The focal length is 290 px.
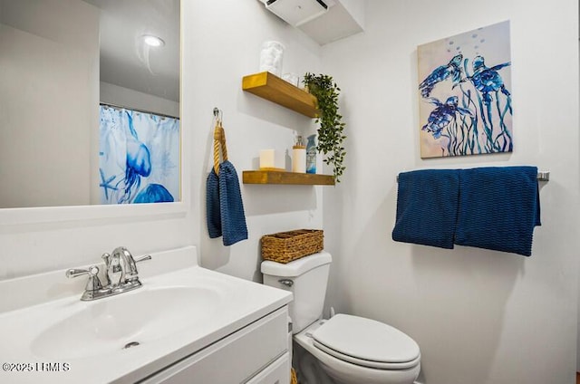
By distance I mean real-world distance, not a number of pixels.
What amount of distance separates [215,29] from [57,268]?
1.01m

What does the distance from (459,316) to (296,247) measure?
0.88 m

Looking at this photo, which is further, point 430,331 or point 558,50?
point 430,331

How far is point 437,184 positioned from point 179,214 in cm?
115

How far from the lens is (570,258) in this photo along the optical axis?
119 cm

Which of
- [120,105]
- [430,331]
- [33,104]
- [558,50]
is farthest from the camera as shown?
[430,331]

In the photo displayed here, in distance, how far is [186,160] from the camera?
1066 millimetres

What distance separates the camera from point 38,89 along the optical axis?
2.43ft

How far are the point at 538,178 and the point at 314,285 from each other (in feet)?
3.49

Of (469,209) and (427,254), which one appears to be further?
(427,254)

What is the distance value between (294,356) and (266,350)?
894 mm

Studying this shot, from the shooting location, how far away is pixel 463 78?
139 centimetres

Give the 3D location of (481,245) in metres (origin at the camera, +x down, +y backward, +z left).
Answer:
(0.23, -1.24, -0.82)

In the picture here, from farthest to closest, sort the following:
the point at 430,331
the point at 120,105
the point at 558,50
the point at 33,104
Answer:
the point at 430,331 > the point at 558,50 > the point at 120,105 > the point at 33,104

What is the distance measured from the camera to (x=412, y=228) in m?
1.41

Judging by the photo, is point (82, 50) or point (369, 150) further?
point (369, 150)

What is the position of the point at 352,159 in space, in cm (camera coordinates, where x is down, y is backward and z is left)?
(-20, -177, -38)

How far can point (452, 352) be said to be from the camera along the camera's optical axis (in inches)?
56.8

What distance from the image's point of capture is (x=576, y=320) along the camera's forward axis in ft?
3.86

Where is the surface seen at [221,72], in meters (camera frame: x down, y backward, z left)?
(-0.50, -1.21, 0.29)

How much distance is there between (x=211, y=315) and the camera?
69cm

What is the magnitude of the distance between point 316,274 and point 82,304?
97 cm

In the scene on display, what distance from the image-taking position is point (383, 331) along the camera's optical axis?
1347mm
